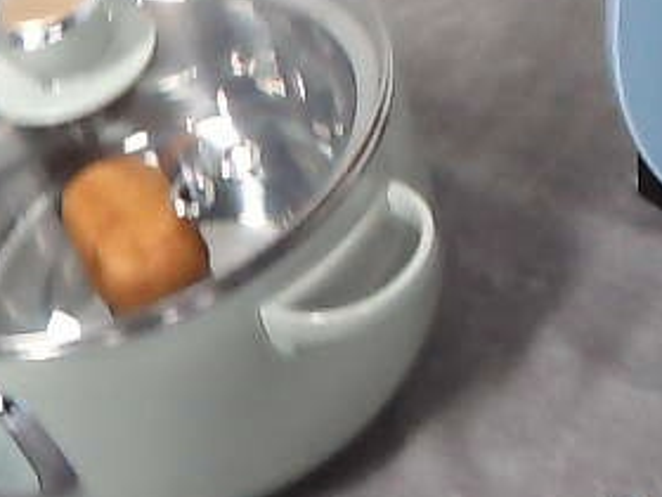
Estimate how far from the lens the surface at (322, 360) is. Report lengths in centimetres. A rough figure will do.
Approximately 39 cm.

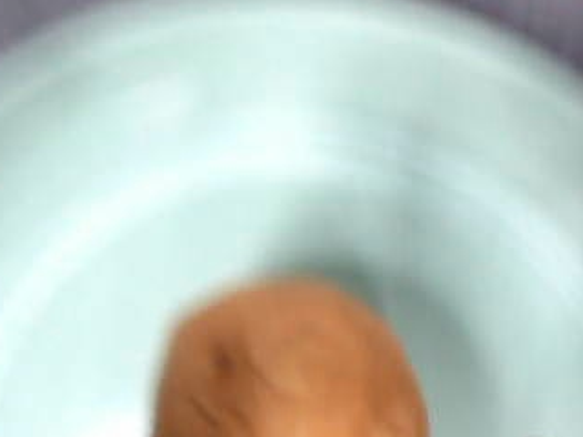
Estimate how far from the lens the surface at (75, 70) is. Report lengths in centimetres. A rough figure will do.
Approximately 16 cm.

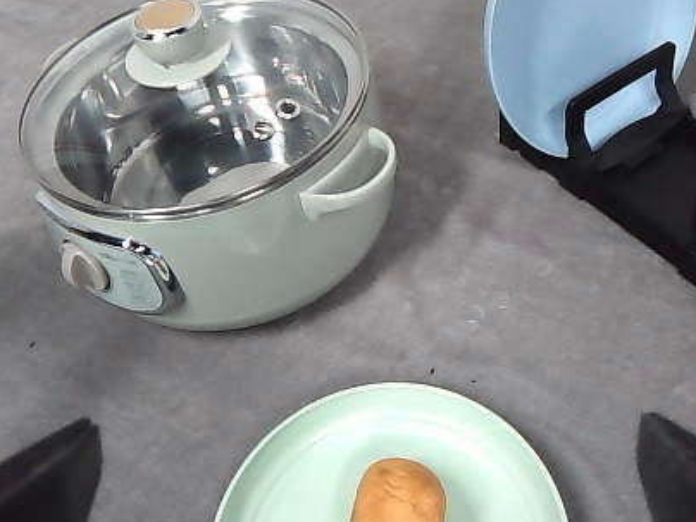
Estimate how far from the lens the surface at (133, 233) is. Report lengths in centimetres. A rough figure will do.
Approximately 48 cm.

